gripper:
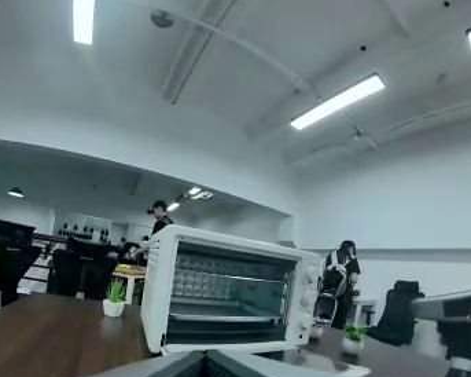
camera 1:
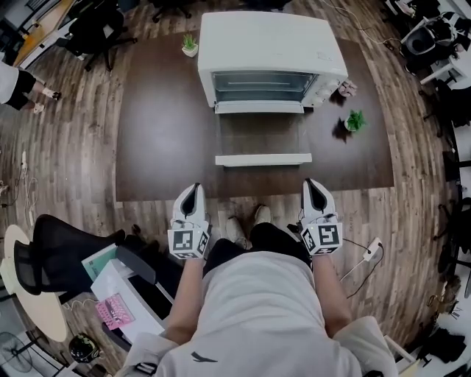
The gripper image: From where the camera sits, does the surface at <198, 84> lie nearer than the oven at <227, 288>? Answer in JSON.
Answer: {"estimate": false}
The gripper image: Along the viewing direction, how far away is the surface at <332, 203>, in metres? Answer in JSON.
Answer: {"estimate_m": 3.47}
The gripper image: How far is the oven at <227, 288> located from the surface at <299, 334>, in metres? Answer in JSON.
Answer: {"estimate_m": 0.28}
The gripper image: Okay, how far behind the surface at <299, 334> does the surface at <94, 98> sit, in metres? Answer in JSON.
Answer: {"estimate_m": 2.09}
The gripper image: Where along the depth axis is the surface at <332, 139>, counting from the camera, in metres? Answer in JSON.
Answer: {"estimate_m": 3.39}
